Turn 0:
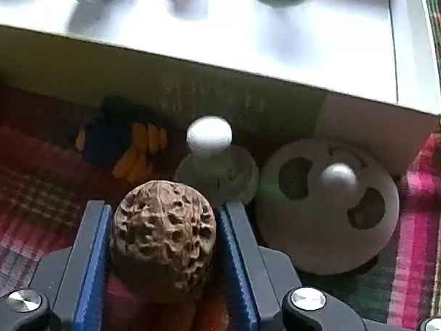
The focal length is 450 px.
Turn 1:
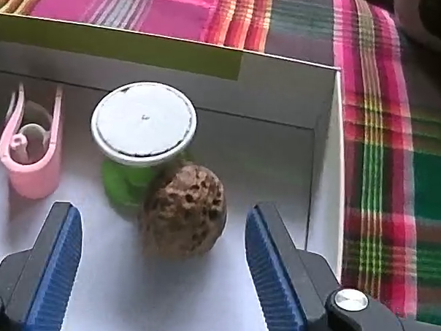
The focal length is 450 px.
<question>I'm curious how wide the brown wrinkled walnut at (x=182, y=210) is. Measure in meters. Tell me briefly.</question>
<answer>Looks like 0.027 metres.</answer>
